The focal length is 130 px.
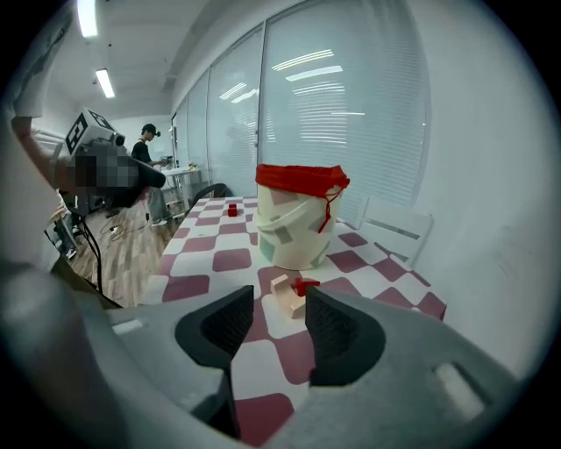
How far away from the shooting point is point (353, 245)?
0.352 m

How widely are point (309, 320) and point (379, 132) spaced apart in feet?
2.614

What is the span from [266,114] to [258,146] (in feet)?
0.870

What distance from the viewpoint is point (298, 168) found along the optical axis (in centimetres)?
33.5

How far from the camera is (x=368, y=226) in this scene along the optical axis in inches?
23.33

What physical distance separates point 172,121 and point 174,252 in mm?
4173

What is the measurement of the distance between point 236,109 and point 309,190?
54.79 inches

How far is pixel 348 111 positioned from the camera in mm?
534

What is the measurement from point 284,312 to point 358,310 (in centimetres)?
15.6

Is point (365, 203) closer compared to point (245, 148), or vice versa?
point (365, 203)

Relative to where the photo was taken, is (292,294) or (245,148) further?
(245,148)

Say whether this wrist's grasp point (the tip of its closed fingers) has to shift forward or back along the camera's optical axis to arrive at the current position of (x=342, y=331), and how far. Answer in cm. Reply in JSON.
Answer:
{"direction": "back", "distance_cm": 4.7}

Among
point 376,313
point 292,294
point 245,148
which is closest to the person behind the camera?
point 376,313

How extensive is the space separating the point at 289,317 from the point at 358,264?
20.8cm

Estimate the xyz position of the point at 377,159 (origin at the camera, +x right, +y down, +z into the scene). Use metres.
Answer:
(0.489, -0.315, 0.538)

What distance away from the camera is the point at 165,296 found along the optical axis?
17.0 centimetres

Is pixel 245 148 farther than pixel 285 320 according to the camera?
Yes

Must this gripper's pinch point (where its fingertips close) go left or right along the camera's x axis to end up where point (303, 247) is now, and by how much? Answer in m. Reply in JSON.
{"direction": "right", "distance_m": 0.051}

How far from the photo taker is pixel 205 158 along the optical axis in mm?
1638

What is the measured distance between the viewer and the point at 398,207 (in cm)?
49.7

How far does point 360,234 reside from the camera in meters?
0.408

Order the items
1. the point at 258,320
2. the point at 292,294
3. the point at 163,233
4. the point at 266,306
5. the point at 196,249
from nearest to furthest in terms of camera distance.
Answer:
the point at 258,320, the point at 266,306, the point at 292,294, the point at 196,249, the point at 163,233

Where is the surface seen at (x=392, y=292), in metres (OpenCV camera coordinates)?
(0.228, 0.143, 0.201)

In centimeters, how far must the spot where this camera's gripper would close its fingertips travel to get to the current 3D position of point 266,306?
11.7

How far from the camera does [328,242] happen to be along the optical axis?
26.2 centimetres

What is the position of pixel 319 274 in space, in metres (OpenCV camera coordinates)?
(0.081, 0.108, 0.254)

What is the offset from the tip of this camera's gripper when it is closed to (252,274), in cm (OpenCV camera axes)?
(-4.6, 5.0, 14.2)
